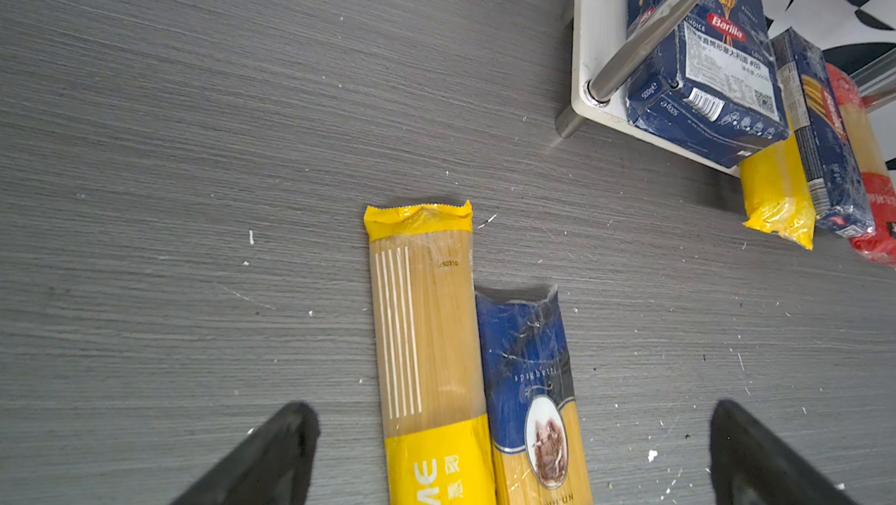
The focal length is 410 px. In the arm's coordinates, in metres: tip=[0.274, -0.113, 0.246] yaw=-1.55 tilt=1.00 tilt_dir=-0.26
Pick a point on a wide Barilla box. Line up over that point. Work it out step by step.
Wide Barilla box: pixel (712, 77)
Spot straight below the gripper: (373, 424)
Error right in the picture ≈ 0.248 m
Error up in the picture ≈ 0.262 m
Picture right, in the arm's axes = (cos(yaw), sin(yaw)) = (cos(-1.55), sin(-1.55)) = (0.021, -1.000)
Picture up, in the arm's axes = (-sin(yaw), cos(yaw)) = (1.000, 0.021)
Move = error right × picture right + error up × picture up = 0.248 × (0.021, -1.000) + 0.262 × (1.000, 0.021) = (0.267, -0.242) m
Goal = tip + move = (0.274, -0.113) + (0.267, -0.242) = (0.541, -0.355) m
Distance to move = √(0.267² + (-0.242)²) = 0.360 m
Already lined up (within 0.02 m)? 0.360 ≥ 0.02, so no
